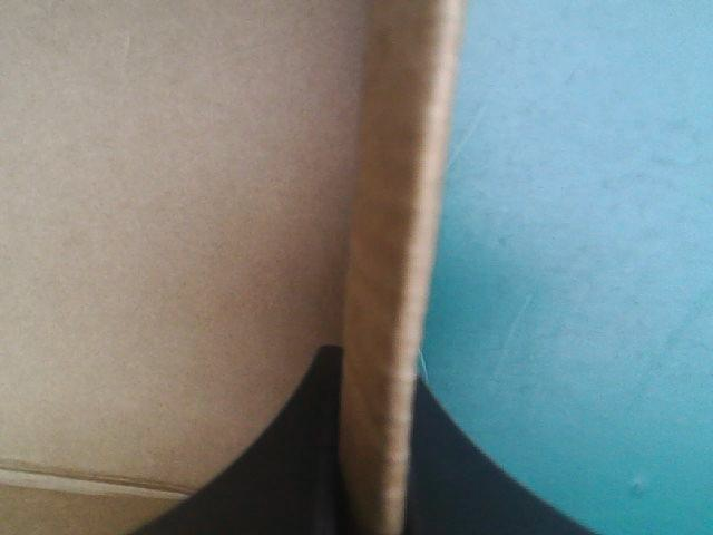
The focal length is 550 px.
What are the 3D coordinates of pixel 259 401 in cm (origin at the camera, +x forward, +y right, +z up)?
(16.6, -2.9, -4.8)

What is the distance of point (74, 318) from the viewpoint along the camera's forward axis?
163 millimetres

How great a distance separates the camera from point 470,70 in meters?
0.15

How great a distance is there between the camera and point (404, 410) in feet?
0.30

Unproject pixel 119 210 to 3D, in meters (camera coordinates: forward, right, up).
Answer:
(0.156, -0.066, 0.009)

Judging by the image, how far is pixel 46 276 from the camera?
0.16 m

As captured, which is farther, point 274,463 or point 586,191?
point 586,191

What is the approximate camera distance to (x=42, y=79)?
0.494 ft

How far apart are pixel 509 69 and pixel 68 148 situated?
0.12 metres

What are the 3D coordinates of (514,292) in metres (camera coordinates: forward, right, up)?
(0.157, 0.045, -0.014)

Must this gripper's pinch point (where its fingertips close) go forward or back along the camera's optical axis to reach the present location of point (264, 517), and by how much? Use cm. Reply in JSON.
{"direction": "back", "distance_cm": 6.1}

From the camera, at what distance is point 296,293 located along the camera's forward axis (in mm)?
159

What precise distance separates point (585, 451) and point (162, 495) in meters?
0.13

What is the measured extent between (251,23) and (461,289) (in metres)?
0.09

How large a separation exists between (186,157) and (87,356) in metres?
0.07

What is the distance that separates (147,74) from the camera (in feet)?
0.49

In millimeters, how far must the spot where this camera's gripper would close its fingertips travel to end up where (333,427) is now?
36

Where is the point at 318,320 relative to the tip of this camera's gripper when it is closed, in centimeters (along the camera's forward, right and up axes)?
(3.7, -1.2, 0.9)

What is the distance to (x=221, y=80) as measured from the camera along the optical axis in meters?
0.15

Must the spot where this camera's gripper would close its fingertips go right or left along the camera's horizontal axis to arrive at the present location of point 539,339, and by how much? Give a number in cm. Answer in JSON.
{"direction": "right", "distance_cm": 5.2}

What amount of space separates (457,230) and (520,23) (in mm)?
56

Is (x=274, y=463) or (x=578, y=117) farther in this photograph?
(x=578, y=117)

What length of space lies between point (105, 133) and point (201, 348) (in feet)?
0.22

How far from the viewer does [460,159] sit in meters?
0.15
